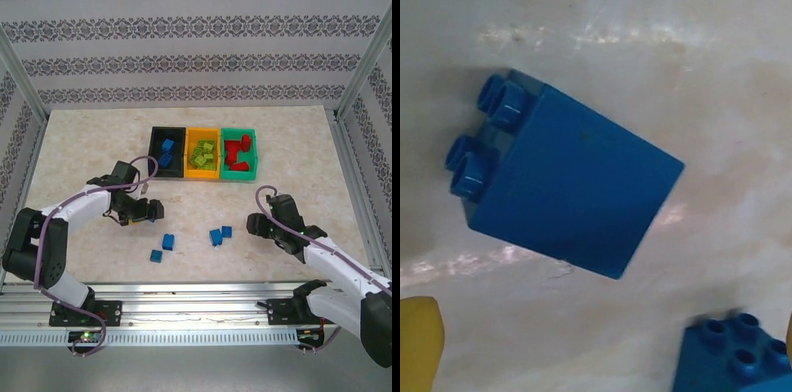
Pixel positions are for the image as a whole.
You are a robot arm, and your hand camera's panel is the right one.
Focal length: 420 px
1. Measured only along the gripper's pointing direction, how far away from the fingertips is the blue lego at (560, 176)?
0.006 m.
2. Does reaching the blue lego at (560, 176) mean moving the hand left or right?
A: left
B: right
A
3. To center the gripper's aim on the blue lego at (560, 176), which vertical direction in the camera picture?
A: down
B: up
B
